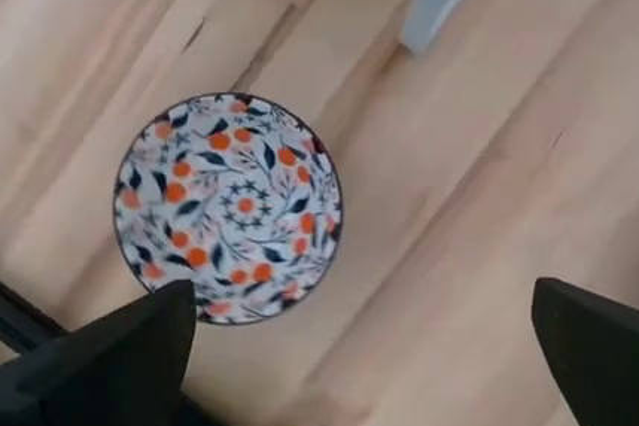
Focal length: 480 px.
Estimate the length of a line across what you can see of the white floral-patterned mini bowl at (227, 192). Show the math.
True span ≈ 12.0 cm
Opposite edges: (130, 148), (329, 265)
Span in the image = √((329 - 130)² + (265 - 148)²) = 231 px
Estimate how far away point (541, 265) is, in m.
0.30
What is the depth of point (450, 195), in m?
0.30
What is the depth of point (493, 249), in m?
0.30
